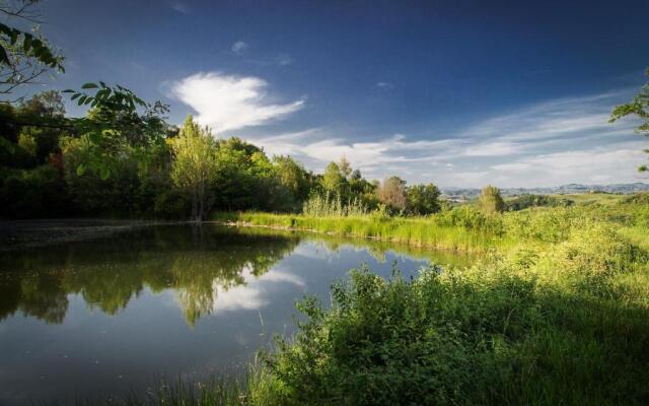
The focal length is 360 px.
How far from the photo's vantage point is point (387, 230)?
15273mm

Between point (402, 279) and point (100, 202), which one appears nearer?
point (402, 279)

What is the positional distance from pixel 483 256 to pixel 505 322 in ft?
26.3

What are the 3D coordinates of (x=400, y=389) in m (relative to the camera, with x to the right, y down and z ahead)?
(0.54, 1.33, 2.61)

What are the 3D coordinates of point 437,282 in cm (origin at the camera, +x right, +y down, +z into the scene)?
(139, 98, 448)

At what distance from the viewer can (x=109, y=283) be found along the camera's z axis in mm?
7316

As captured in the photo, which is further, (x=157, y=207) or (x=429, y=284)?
(x=157, y=207)

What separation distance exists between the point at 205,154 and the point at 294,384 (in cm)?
2115

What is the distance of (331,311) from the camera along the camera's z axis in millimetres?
4152

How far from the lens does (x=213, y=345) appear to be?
4.50 metres

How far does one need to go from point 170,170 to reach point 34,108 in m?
15.0

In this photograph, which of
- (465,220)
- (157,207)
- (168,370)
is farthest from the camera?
(157,207)

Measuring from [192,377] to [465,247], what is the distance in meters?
10.3

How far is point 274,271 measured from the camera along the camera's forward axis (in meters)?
8.87

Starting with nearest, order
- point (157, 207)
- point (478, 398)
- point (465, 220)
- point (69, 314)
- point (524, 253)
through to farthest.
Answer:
1. point (478, 398)
2. point (69, 314)
3. point (524, 253)
4. point (465, 220)
5. point (157, 207)

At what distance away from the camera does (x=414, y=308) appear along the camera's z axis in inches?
144

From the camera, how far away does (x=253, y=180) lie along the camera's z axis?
82.8 feet

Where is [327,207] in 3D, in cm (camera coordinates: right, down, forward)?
(14, 26, 2075)

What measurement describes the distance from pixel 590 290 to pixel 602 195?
17741mm

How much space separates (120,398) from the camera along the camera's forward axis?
3277 millimetres

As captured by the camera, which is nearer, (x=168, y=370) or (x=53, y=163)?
(x=168, y=370)

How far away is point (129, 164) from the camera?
22922 millimetres

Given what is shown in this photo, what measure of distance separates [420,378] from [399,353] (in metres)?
0.50
